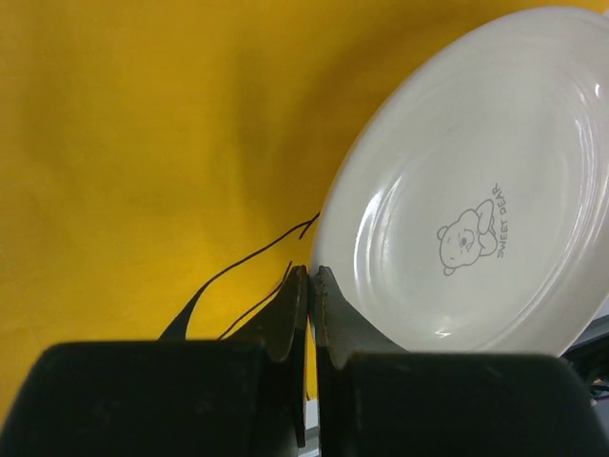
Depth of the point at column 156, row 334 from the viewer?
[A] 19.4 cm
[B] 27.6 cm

[A]

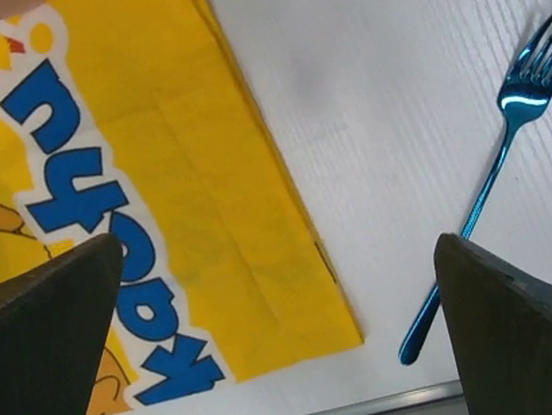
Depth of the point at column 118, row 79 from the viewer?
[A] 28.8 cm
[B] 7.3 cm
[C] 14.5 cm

[A]

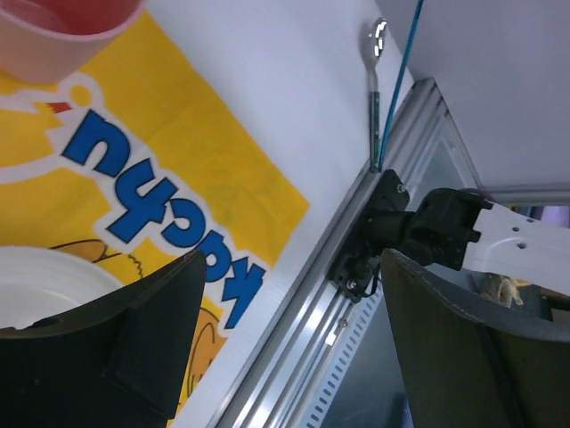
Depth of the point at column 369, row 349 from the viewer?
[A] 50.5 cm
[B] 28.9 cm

[A]

